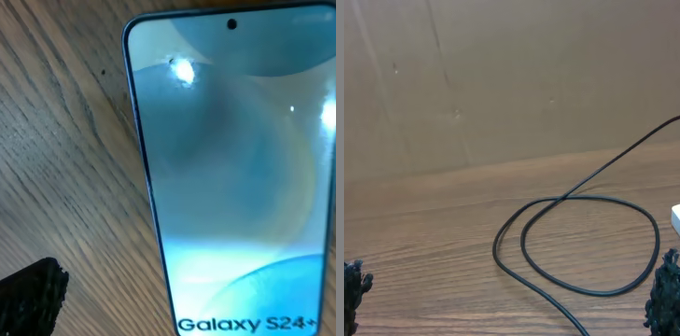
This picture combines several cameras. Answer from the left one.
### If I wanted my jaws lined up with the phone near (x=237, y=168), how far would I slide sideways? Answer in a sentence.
In the left-right direction, the phone near (x=237, y=168) is displaced from the claw by 1.1 centimetres to the right.

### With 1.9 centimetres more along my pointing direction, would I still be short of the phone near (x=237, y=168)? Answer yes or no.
yes

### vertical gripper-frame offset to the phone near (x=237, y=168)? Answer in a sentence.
The tool-frame vertical offset from the gripper line to the phone near (x=237, y=168) comes out to 2.0 centimetres up.

